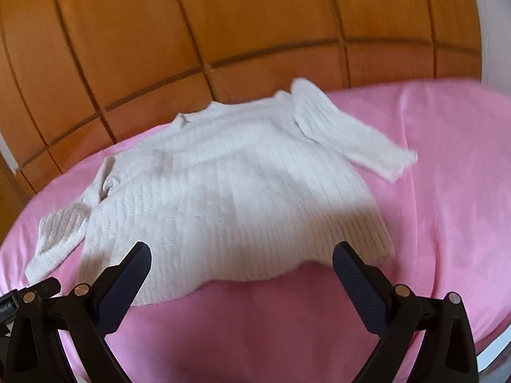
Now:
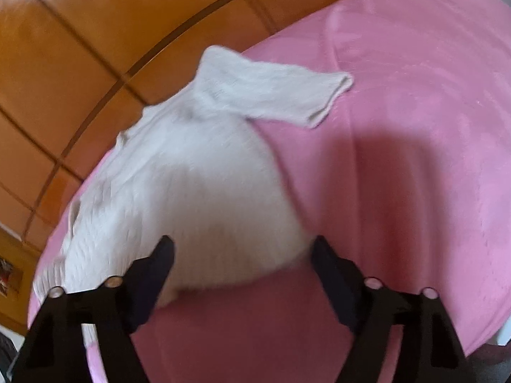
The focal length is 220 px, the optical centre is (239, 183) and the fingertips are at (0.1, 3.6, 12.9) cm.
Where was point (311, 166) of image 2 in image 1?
[392, 209]
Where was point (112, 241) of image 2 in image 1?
[180, 210]
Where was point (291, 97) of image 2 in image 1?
[377, 155]
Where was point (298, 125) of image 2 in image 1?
[383, 177]
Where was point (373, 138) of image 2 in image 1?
[426, 203]
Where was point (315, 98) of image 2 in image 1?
[394, 162]
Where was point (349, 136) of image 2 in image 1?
[414, 197]
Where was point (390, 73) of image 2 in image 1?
[438, 162]
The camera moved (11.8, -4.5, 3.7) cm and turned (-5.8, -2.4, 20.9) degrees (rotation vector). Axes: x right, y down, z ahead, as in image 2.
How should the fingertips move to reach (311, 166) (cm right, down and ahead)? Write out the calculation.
Same point in image 1: (392, 209)
Lens distortion: too large to triangulate
Depth by eye ≈ 16.3 cm
Right of the camera ≈ 5.5 cm
Down from the camera ≈ -1.3 cm
Offset = (right, down, depth) − fingertips = (5.5, -1.3, 16.3) − (0.1, 3.6, 12.9) = (5.4, -4.9, 3.4) cm
If I closed now, would that point be between the fingertips? no
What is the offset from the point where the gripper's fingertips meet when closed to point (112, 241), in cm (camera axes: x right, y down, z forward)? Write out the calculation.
Same point in image 1: (180, 210)
Lens distortion: too large to triangulate
Depth by eye ≈ 24.6 cm
Right of the camera ≈ -16.7 cm
Down from the camera ≈ 7.6 cm
Offset = (right, down, depth) − fingertips = (-16.7, 7.6, 24.6) − (0.1, 3.6, 12.9) = (-16.8, 4.0, 11.7) cm
If I closed now, would that point be between the fingertips? no
